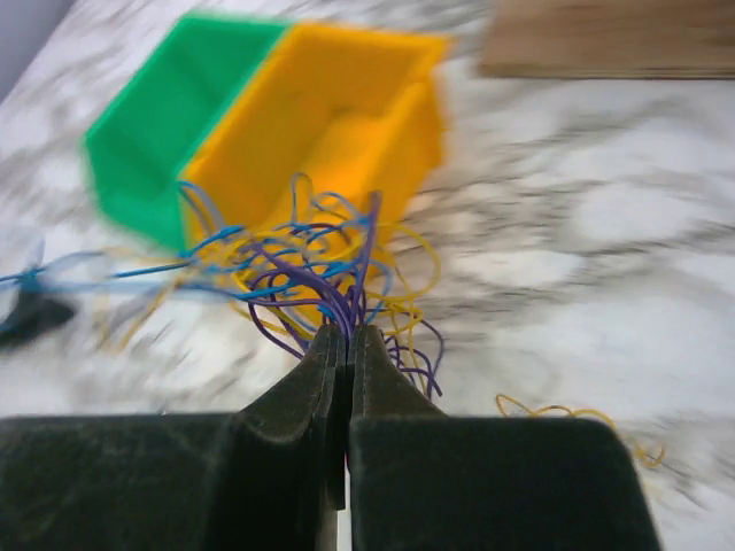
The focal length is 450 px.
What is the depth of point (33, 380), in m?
0.345
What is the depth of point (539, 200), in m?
0.290
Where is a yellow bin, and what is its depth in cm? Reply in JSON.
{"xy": [338, 108], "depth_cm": 36.2}
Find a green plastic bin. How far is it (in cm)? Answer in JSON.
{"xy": [156, 123], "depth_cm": 36.8}
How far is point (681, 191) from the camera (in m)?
0.266
